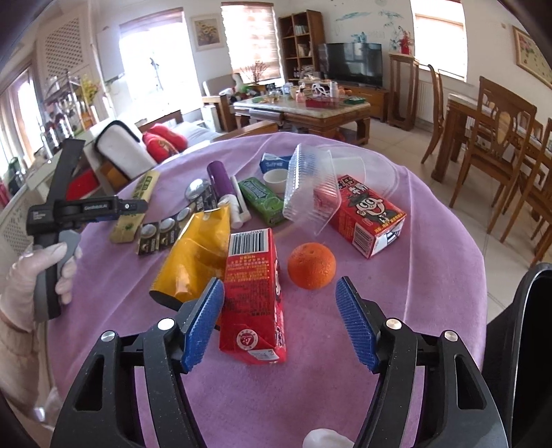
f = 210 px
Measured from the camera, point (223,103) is 2.352 m away.
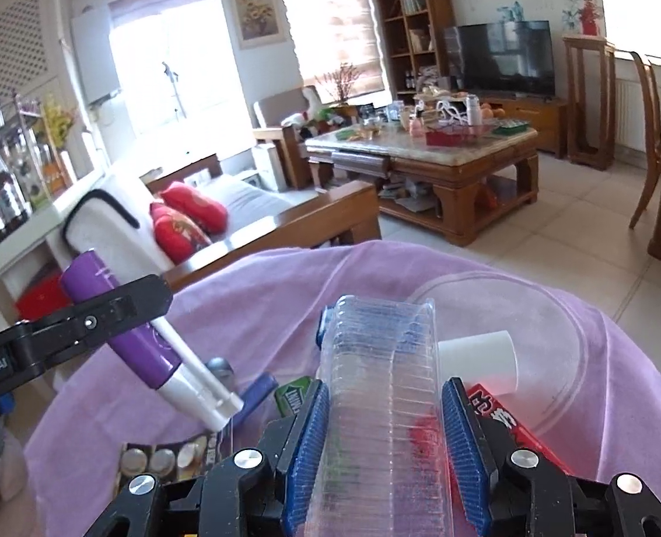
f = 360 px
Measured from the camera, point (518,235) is 1.622 m away.
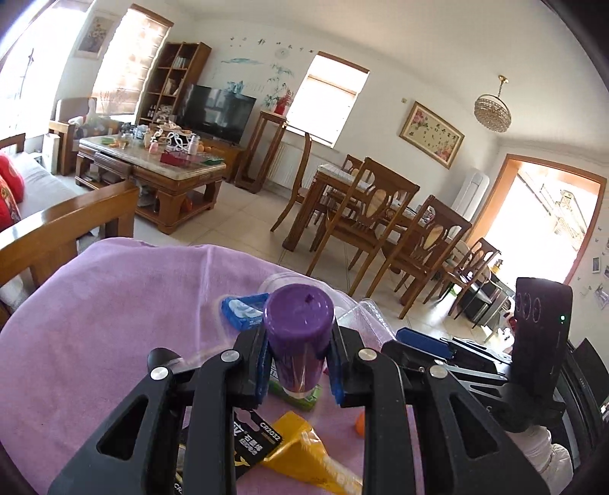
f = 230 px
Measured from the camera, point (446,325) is 2.104 m away.
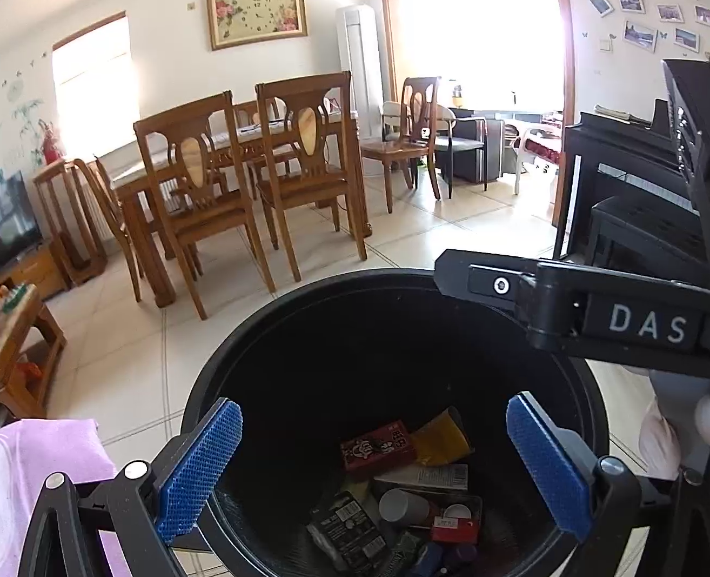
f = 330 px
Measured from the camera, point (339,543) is 0.306 m away.
